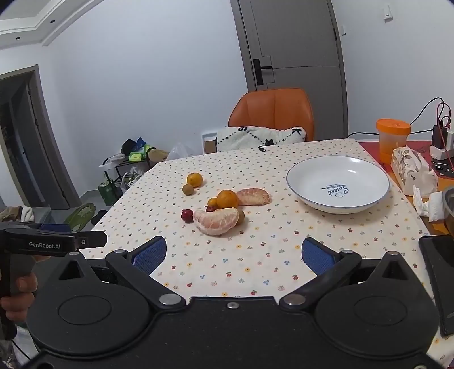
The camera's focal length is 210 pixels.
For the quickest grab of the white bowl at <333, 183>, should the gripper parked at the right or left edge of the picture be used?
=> right
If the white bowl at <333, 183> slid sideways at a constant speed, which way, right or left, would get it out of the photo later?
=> left
